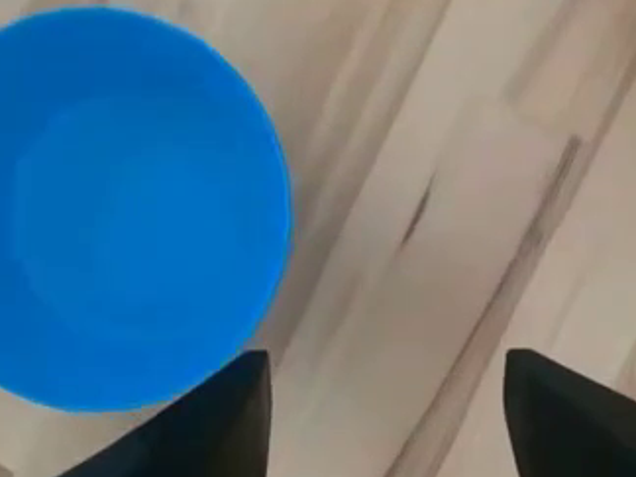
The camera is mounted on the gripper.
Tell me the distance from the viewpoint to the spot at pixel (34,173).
21.8 cm

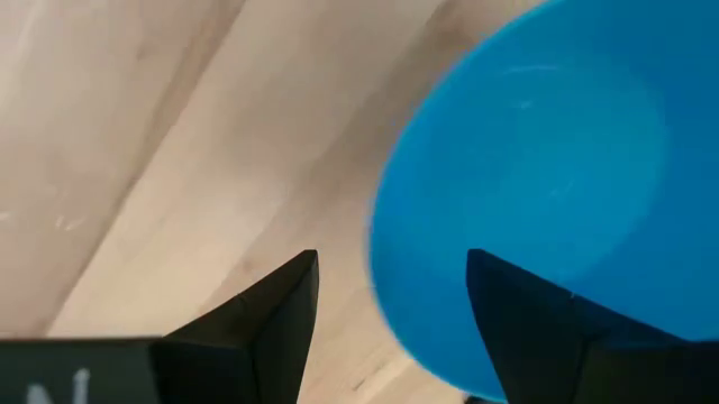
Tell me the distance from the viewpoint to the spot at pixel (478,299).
9.9 cm

